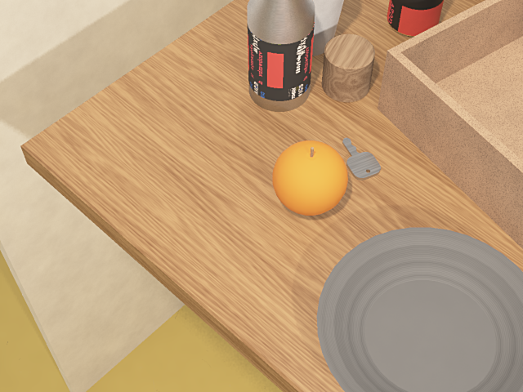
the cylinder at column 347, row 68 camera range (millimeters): 733
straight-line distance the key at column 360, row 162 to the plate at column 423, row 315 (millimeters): 157
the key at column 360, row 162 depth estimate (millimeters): 722
